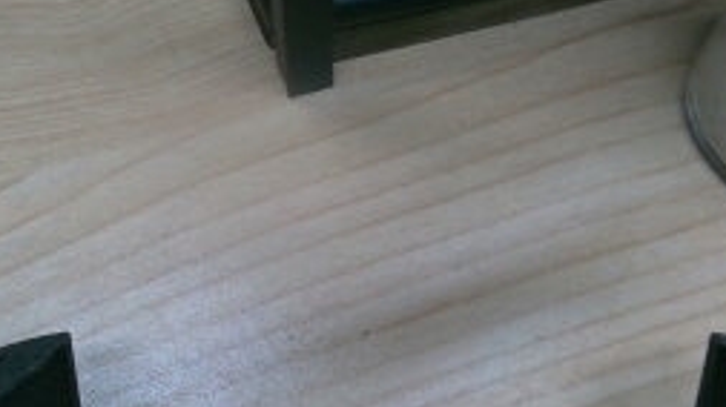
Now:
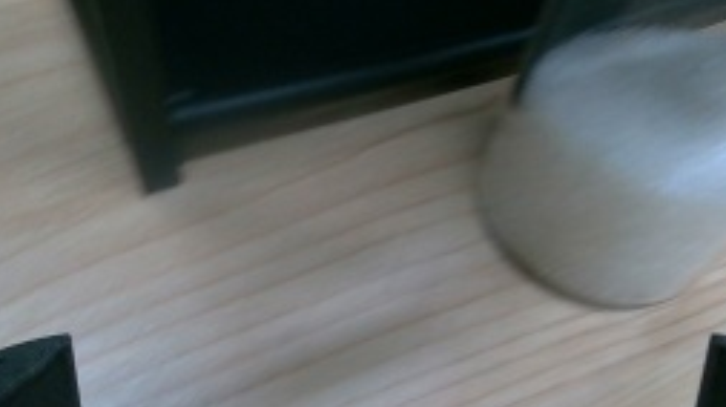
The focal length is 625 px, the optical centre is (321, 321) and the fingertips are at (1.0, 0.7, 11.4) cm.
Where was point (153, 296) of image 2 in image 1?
[301, 209]
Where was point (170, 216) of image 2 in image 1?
[320, 121]
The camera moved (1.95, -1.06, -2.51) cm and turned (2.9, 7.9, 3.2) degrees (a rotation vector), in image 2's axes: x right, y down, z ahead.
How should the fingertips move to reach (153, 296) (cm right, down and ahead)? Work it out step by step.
Match in image 1: (301, 209)
Lens distortion: small
Without the rotation = (301, 209) rotated by (-2.9, -7.9, -3.2) degrees = (209, 244)
Parallax in x = 209 - 153 = 56 px
Pixels from centre = 209 - 321 = -112 px
Depth = (focal length * move right - pixels from centre * move ahead) / parallax = (625 * 1.95 - (-112) * (-2.51)) / 56 = (1218.75 - 281.12) / 56 = 937.63 / 56 = 16.7 cm
Right of the camera = (x - centre x) * depth / focal length = (153 - 321) * 16.7 / 625 = -4.5 cm
Down from the camera = (y - centre y) * depth / focal length = (296 - 321) * 16.7 / 625 = -0.7 cm
Offset = (right, down, depth) - fingertips = (-4.5, -0.7, 16.7) - (1.0, 0.7, 11.4) = (-5.5, -1.4, 5.3) cm
Between the fingers? no
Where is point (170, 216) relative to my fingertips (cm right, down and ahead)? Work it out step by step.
Match in image 1: (320, 121)
Lens distortion: small
Without the rotation = (320, 121) rotated by (-2.9, -7.9, -3.2) degrees = (224, 156)
Parallax in y = 156 - 216 = -60 px
Pixels from centre = 156 - 321 = -165 px
Depth = (focal length * move down - pixels from centre * move ahead) / parallax = (625 * (-1.06) - (-165) * (-2.51)) / (-60) = (-662.5 - 414.15) / (-60) = -1076.65 / (-60) = 17.9 cm
Right of the camera = (x - centre x) * depth / focal length = (170 - 321) * 17.9 / 625 = -4.3 cm
Down from the camera = (y - centre y) * depth / focal length = (216 - 321) * 17.9 / 625 = -3.0 cm
Offset = (right, down, depth) - fingertips = (-4.3, -3.0, 17.9) - (1.0, 0.7, 11.4) = (-5.3, -3.7, 6.5) cm
Between the fingers? no
